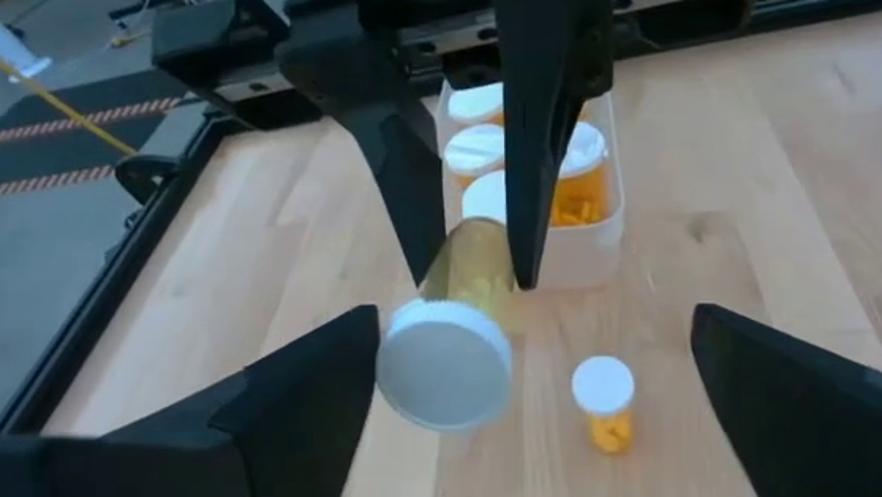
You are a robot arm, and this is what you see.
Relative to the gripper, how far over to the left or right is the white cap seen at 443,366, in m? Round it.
Left by 0.02 meters
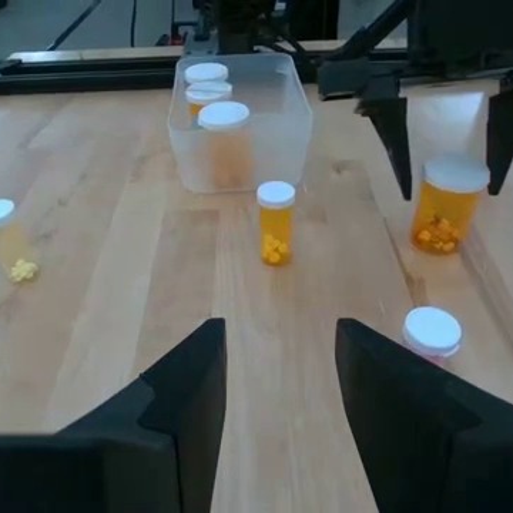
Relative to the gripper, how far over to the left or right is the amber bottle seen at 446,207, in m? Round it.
Right by 0.14 meters
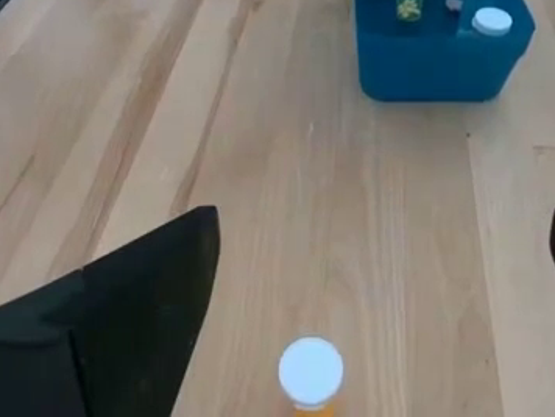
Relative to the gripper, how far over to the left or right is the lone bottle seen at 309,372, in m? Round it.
Left by 0.02 meters
